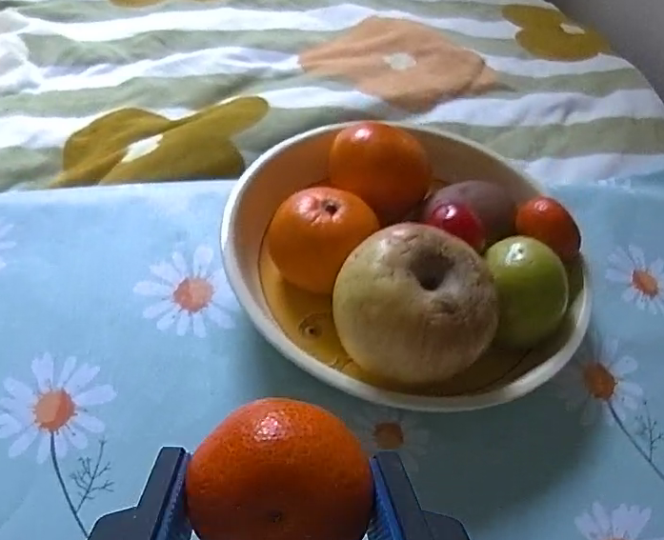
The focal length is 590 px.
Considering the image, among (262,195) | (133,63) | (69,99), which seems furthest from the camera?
(133,63)

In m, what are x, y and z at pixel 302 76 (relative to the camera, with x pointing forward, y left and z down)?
(0.788, 0.038, -0.270)

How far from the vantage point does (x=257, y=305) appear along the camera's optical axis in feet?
0.89

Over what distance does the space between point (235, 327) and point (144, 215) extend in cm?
10.1

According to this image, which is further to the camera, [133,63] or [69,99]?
[133,63]

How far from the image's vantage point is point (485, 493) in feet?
0.83

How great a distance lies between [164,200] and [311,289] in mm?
125

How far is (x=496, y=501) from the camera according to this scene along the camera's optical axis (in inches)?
9.86

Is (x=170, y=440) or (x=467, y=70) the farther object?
(x=467, y=70)

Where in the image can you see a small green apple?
[529,291]

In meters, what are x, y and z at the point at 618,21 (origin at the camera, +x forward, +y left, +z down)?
(1.113, -0.644, -0.559)

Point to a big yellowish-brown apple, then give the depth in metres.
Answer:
[414, 306], 0.232 metres

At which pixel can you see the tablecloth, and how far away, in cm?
[95,325], 28.9 cm

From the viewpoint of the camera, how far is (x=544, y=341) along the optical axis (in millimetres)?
289

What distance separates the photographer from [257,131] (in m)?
0.66

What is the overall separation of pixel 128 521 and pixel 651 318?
1.130ft

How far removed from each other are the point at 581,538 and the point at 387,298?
0.496 ft

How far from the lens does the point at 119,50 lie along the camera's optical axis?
80.8 centimetres

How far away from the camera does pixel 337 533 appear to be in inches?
3.83

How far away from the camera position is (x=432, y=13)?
0.98 metres
